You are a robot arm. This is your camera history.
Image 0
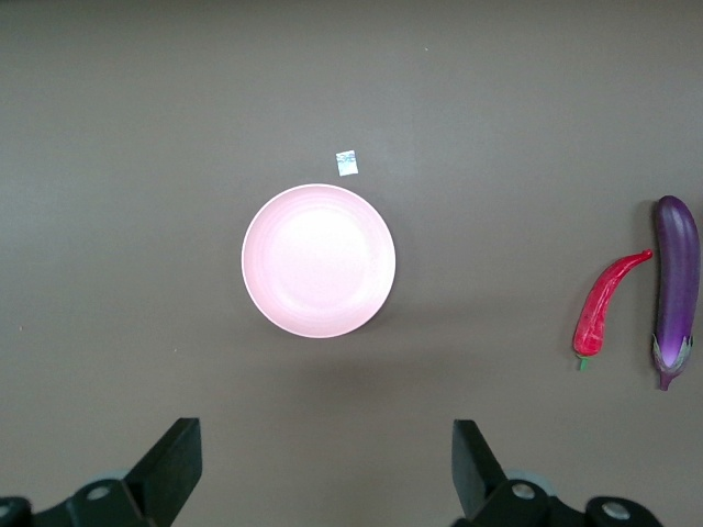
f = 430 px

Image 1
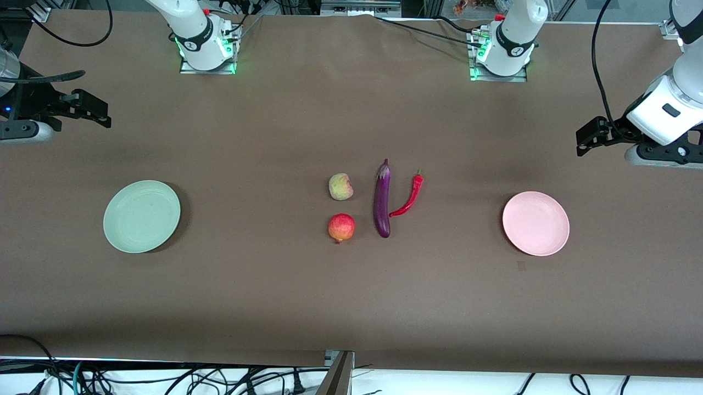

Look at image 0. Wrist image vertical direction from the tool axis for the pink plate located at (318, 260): Up
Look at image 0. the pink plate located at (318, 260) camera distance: 0.565 meters
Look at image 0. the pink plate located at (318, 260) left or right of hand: Left
